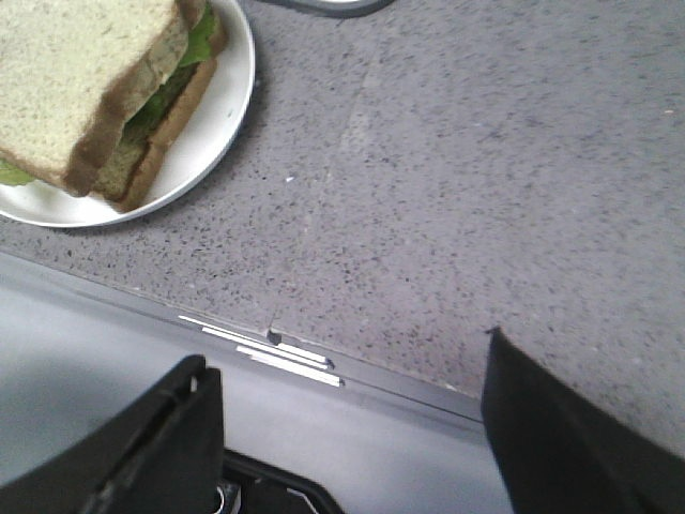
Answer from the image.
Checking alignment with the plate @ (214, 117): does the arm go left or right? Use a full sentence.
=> To center on the plate @ (214, 117), the arm must translate left.
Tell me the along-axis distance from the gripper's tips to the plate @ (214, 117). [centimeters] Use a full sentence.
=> For the fingertips to be even with the plate @ (214, 117), the arm must advance 21.5 centimeters.
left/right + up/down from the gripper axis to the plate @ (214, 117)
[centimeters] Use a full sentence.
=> The in-plane displacement from the gripper axis to the plate @ (214, 117) amounts to 7.7 centimeters left and 3.2 centimeters up.
